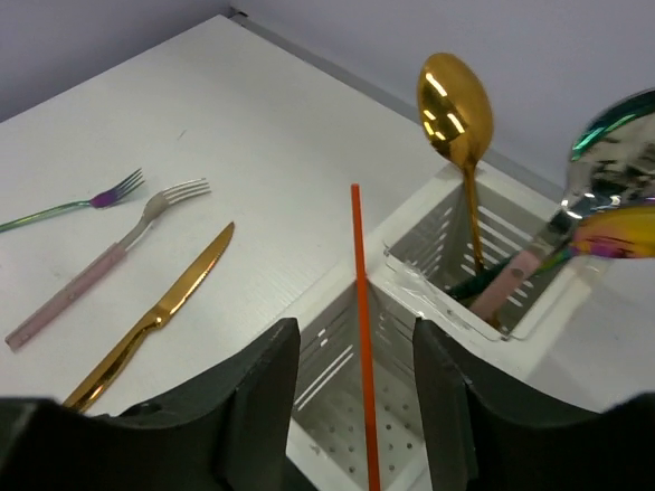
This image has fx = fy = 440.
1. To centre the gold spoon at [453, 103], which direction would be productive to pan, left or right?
Right.
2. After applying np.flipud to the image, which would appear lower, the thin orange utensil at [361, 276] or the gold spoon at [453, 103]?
The gold spoon.
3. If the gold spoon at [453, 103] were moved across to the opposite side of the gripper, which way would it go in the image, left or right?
Left.
